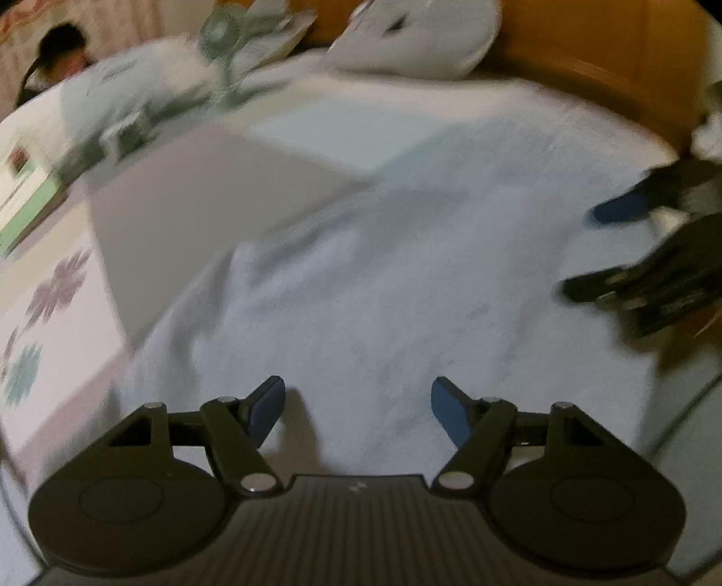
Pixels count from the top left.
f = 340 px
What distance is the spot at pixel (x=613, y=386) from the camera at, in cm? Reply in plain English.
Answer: The photo places the spot at pixel (x=613, y=386) at a depth of 14.2 centimeters.
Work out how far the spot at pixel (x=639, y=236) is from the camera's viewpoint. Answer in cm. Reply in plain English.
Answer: The spot at pixel (x=639, y=236) sits 19.7 centimeters from the camera.
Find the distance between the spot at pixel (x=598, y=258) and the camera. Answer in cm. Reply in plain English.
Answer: The camera sees the spot at pixel (x=598, y=258) at a depth of 19.6 centimeters.
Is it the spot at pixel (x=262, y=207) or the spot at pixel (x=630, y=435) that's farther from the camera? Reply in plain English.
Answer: Of the spot at pixel (x=262, y=207) and the spot at pixel (x=630, y=435), the camera is farther from the spot at pixel (x=262, y=207).
